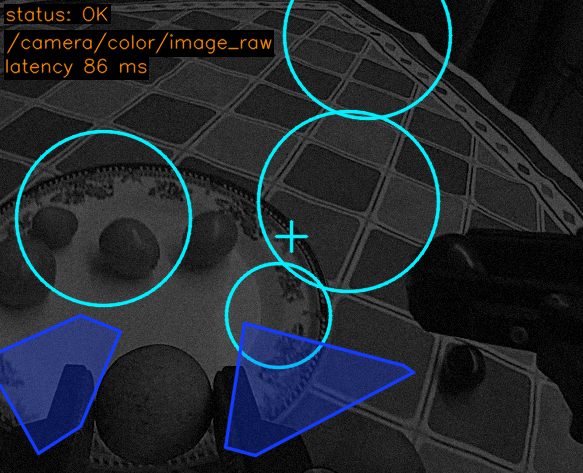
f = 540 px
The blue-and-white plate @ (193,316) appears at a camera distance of 294 millimetres.
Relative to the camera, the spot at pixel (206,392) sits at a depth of 117 millimetres.
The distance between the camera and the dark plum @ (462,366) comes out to 290 millimetres.
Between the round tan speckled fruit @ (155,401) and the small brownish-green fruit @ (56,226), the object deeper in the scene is the small brownish-green fruit.
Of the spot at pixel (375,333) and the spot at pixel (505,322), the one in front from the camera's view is the spot at pixel (505,322).
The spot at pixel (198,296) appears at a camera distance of 305 millimetres.
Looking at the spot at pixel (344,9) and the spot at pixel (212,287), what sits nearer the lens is the spot at pixel (212,287).
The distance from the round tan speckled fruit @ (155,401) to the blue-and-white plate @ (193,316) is 189 millimetres.
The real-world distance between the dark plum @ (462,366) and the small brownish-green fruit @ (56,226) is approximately 251 millimetres.
